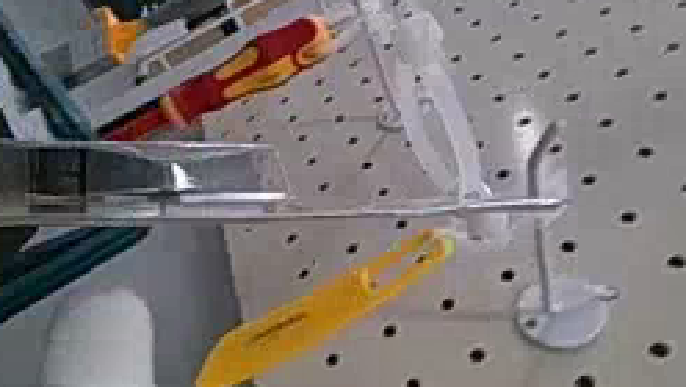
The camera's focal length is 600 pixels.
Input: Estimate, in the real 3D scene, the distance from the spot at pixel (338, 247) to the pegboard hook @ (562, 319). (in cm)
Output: ~11.9 cm
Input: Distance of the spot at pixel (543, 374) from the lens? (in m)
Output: ~0.237 m
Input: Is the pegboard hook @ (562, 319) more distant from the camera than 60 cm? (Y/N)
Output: N
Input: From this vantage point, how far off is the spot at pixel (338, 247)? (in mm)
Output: ~323 mm
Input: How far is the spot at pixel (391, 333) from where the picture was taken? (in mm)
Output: ~276 mm
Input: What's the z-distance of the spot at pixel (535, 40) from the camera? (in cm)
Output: ~38.9 cm
